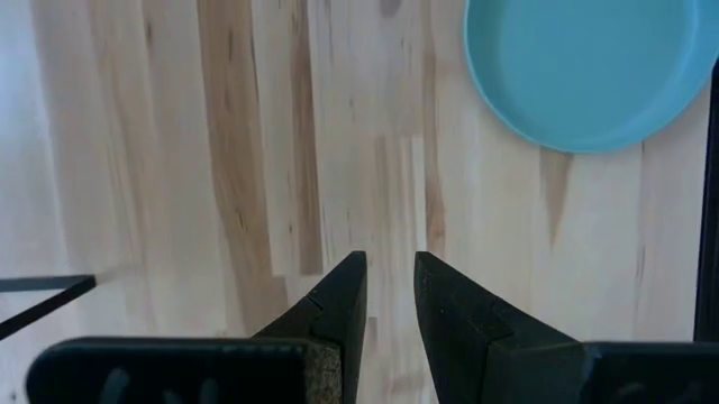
Is the teal plate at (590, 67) left or right of the gripper, and by how much? Roughly is fine. Say it as you would aloud.
Right: seven inches
In the direction the gripper is pointing, how far off is the teal plate? Roughly is fine. Say it as you would aloud.
Eight inches
